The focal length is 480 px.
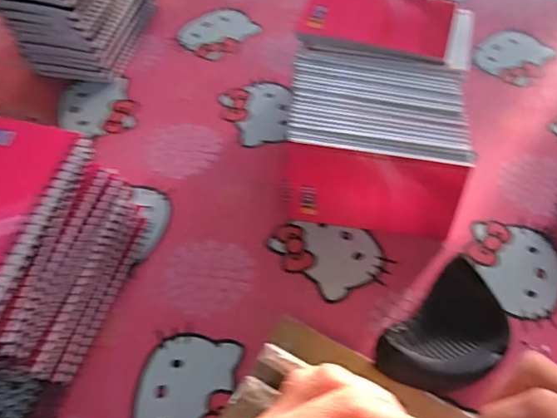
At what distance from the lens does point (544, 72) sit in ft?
1.547

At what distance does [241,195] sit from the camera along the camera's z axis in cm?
42.2

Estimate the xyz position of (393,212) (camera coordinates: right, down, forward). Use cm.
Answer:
(9.1, 0.3, 37.4)

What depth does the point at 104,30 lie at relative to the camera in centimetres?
47.6

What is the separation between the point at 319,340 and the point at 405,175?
0.134 meters

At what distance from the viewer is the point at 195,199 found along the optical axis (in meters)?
0.424

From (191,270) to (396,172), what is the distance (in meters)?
0.176

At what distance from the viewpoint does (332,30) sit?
1.330 ft

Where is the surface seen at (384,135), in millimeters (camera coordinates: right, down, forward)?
(79, -54, 351)

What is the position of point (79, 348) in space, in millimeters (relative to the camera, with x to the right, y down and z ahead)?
(-136, 96, 349)

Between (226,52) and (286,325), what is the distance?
1.013ft

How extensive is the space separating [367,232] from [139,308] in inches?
7.32

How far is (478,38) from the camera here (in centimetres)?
50.6

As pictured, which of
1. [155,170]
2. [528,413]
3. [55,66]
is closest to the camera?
[528,413]

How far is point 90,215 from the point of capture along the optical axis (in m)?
0.337

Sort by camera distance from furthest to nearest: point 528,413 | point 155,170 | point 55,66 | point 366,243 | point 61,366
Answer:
1. point 55,66
2. point 155,170
3. point 366,243
4. point 61,366
5. point 528,413

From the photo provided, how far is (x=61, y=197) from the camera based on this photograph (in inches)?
12.05

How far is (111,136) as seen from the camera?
46.9cm

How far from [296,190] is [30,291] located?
192mm

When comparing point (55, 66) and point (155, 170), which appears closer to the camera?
point (155, 170)

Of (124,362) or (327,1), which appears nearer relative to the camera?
(124,362)

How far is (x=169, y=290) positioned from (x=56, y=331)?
3.17 inches

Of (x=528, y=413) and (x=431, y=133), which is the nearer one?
(x=528, y=413)
